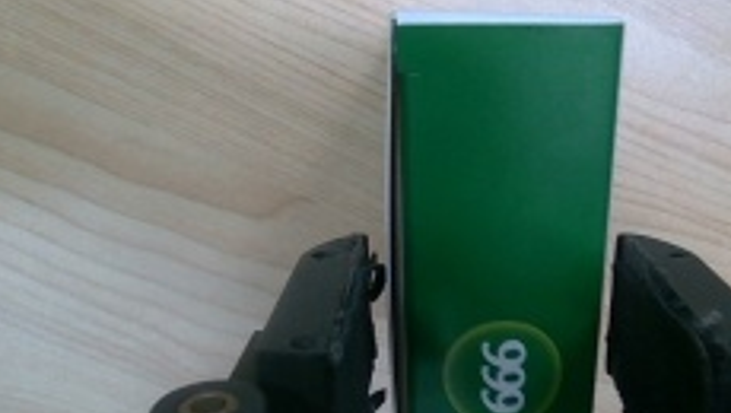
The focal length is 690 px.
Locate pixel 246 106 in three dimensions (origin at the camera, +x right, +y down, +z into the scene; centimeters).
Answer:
(-3.7, -3.1, 22.5)

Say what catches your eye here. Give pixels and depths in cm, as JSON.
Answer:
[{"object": "carton", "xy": [503, 112], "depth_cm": 8.7}]

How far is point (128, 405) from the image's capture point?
25.1 cm

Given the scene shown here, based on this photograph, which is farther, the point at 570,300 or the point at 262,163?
the point at 262,163

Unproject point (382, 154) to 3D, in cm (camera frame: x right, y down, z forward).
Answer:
(0.6, -1.7, 22.8)

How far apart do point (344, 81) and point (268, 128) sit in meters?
0.03

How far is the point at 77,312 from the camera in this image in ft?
0.80

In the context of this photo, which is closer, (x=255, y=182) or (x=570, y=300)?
(x=570, y=300)

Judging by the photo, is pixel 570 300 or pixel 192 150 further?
pixel 192 150

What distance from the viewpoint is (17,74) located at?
0.22 metres

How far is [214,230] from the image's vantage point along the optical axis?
9.24 inches

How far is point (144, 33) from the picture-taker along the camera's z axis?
0.22 metres

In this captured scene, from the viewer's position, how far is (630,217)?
23.1cm

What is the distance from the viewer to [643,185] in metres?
0.23

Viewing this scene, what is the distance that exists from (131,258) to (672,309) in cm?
19.4

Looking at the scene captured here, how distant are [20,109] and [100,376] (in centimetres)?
9.3

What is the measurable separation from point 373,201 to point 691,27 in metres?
0.12

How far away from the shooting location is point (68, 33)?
0.723 feet
